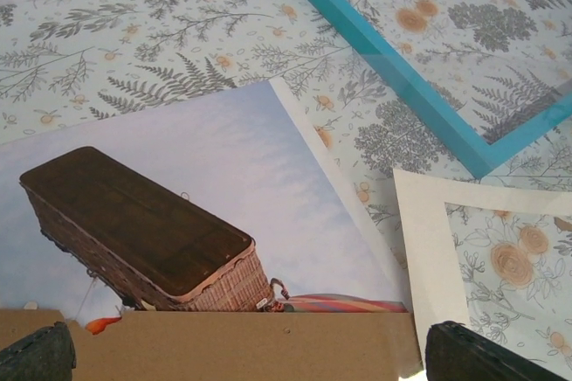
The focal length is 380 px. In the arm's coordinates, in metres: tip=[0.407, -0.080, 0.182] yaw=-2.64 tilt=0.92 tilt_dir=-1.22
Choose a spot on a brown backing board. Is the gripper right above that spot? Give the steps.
Brown backing board: at (175, 364)
Going straight down, the gripper lands at: (201, 379)
Gap right in the picture ≈ -0.017 m
Gap up in the picture ≈ 0.008 m
Picture right, in the arm's axes = (cos(yaw), sin(yaw)) = (cos(-2.64), sin(-2.64)) = (-0.877, -0.481)
Picture up, in the arm's axes = (-sin(yaw), cos(yaw)) = (0.481, -0.877)
Move = gap right * picture right + gap up * picture up = -0.017 * (-0.877, -0.481) + 0.008 * (0.481, -0.877) = (0.019, 0.001) m
Goal = tip + move = (0.407, -0.080) + (0.019, 0.001) = (0.426, -0.079) m
Length of the move = sqrt(0.019^2 + 0.001^2) = 0.019 m
Lined up (within 0.02 m)? 0.019 < 0.02, so yes
